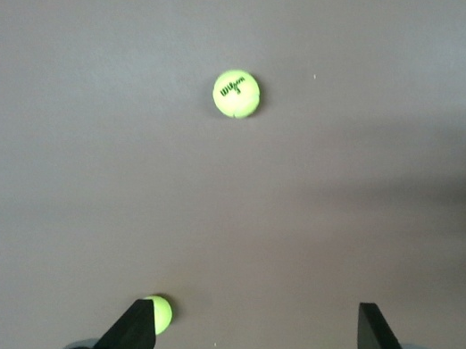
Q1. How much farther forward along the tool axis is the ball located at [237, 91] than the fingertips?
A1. Something like 0.340 m.

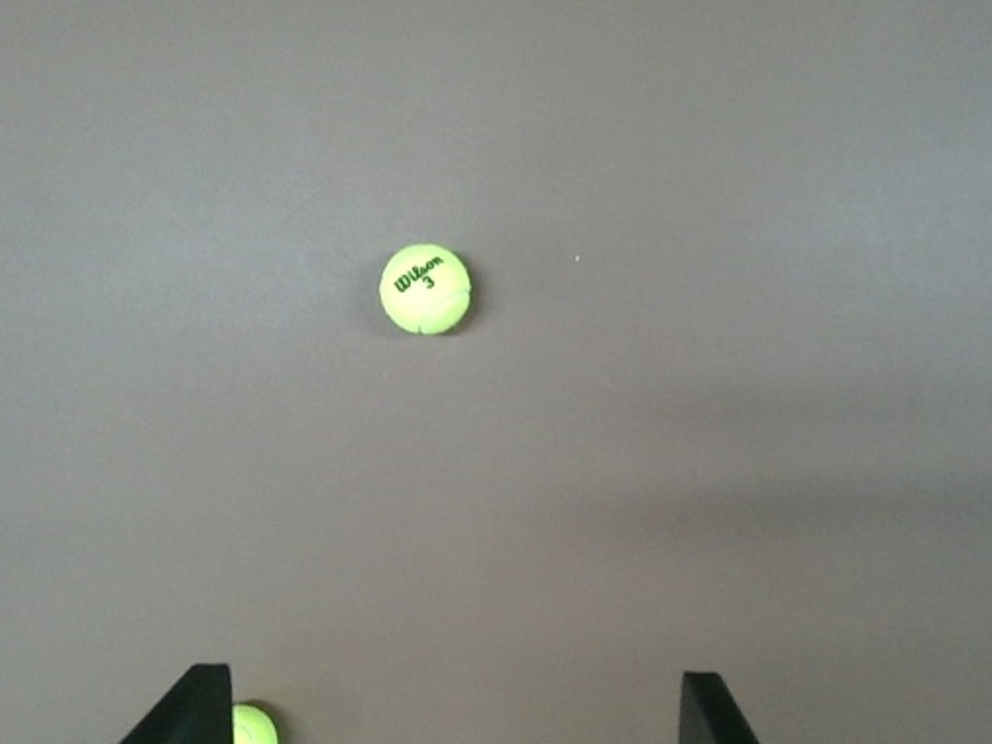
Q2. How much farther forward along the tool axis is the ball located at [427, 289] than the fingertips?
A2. Something like 0.407 m.

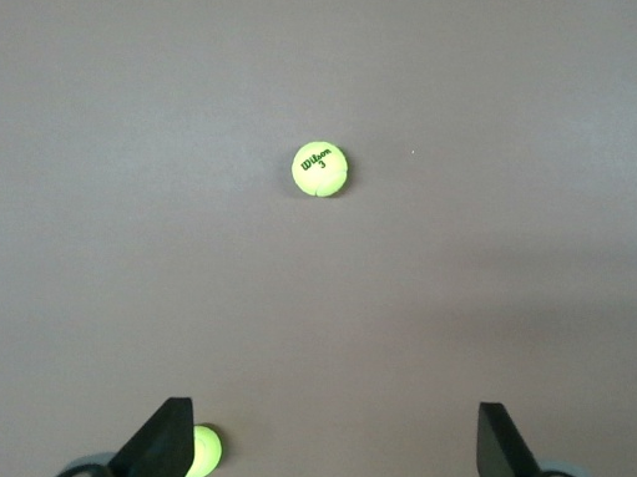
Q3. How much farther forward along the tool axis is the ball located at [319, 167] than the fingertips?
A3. Something like 0.428 m.

